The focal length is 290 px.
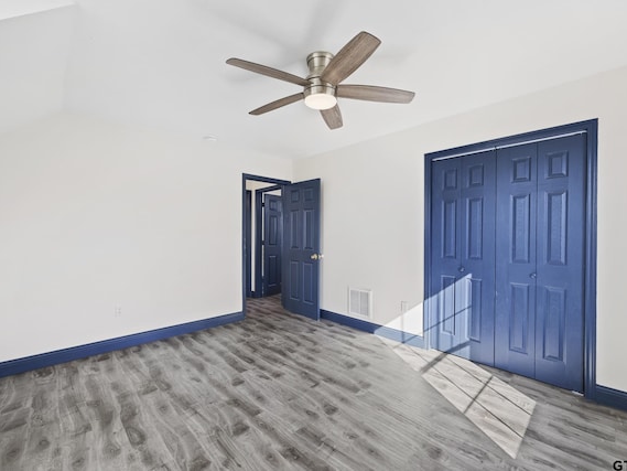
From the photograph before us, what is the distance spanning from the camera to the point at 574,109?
2.34 metres

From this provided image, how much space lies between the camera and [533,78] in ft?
7.60

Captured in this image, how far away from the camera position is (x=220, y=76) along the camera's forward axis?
2.30 m

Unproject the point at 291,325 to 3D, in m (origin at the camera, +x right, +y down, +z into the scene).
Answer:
(-0.31, 1.27, 4.12)

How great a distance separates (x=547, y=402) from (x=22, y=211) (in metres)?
4.79

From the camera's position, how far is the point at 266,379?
2.60 m

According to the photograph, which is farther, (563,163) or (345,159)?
(345,159)

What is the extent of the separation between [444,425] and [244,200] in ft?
11.7

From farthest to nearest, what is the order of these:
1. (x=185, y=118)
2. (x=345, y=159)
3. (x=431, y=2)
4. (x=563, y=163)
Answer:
(x=345, y=159)
(x=185, y=118)
(x=563, y=163)
(x=431, y=2)

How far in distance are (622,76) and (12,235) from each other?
5215mm

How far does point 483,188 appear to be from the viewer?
9.41ft

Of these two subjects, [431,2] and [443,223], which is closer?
[431,2]

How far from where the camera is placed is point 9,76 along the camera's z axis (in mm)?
1889

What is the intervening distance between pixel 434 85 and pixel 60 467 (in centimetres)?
358

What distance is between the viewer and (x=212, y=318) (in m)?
4.06

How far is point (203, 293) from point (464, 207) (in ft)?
11.1

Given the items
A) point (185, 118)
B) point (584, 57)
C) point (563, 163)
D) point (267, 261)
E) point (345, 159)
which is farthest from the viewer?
point (267, 261)

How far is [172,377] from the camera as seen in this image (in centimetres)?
265

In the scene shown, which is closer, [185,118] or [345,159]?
[185,118]

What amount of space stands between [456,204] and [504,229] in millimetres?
508

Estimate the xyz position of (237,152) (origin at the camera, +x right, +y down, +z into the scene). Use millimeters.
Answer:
(-1115, -1214, 4319)

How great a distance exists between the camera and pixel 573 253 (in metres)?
2.38

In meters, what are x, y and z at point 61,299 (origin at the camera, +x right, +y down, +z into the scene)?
(-2.53, 0.64, 2.95)
